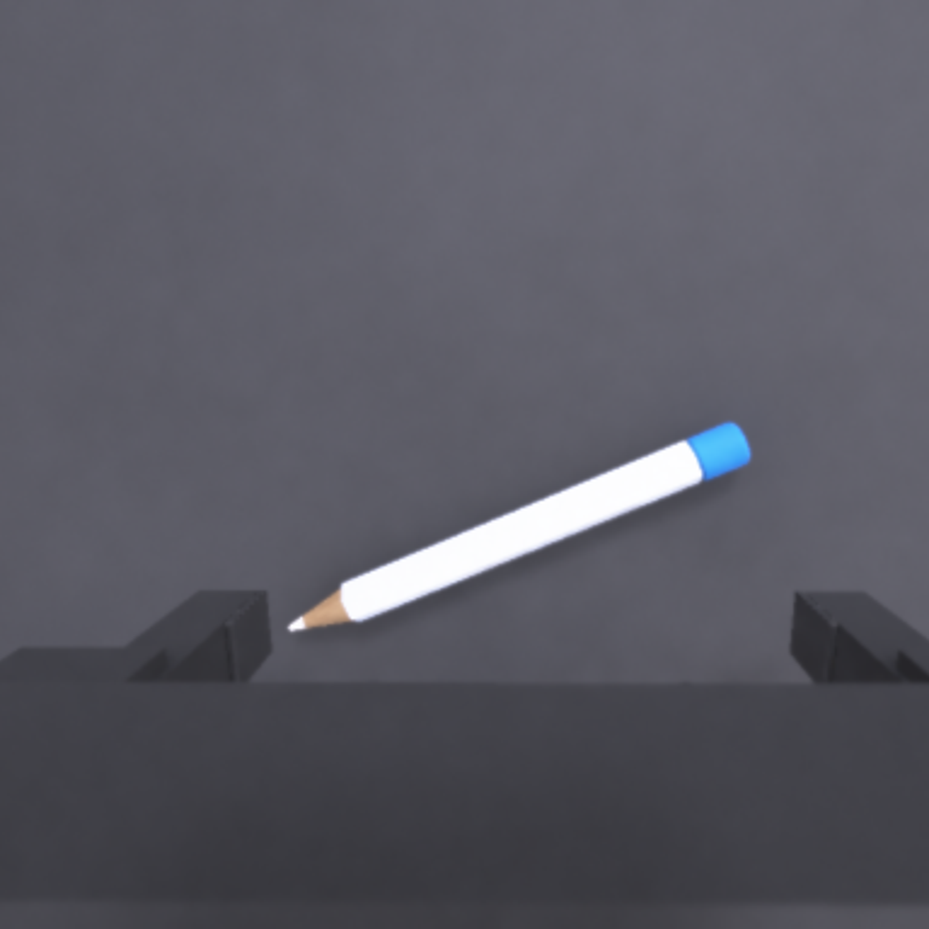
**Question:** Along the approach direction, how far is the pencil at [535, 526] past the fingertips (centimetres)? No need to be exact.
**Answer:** 2 cm along the approach axis.

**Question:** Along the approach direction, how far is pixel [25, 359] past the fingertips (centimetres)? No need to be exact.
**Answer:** 3 cm along the approach axis.

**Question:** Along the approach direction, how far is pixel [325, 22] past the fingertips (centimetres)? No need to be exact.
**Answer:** 3 cm along the approach axis.

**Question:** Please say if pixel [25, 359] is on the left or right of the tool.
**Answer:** Should be left.

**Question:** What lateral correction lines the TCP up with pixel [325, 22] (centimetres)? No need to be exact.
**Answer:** For pixel [325, 22]: 4 cm to the left.

